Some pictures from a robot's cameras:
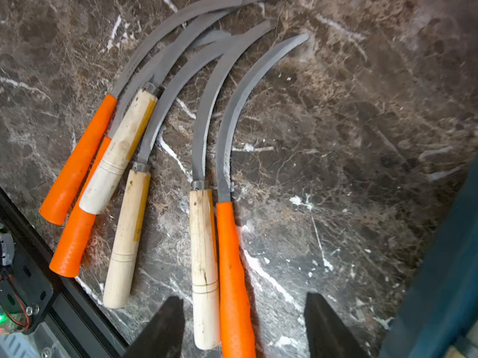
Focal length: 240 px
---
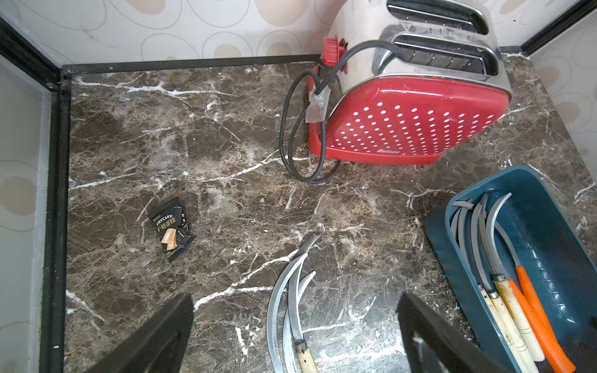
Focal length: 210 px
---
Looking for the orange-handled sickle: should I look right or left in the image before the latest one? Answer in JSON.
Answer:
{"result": "left"}
